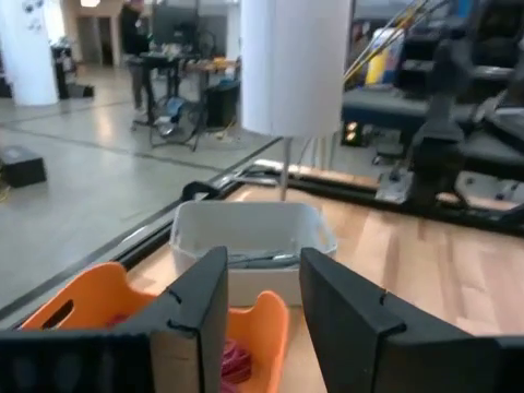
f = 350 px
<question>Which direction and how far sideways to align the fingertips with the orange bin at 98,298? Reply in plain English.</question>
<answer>I'd say 14.9 centimeters to the left.</answer>
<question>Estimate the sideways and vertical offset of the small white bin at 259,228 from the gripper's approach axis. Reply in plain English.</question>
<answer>The sideways and vertical offset from the gripper's axis to the small white bin at 259,228 is 2.5 centimeters to the right and 16.5 centimeters down.</answer>
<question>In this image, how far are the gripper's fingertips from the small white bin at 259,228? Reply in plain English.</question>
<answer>Around 41.9 centimeters to the small white bin at 259,228.</answer>
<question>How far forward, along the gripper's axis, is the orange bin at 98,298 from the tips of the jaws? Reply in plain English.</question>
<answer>Roughly 20.5 centimeters.</answer>
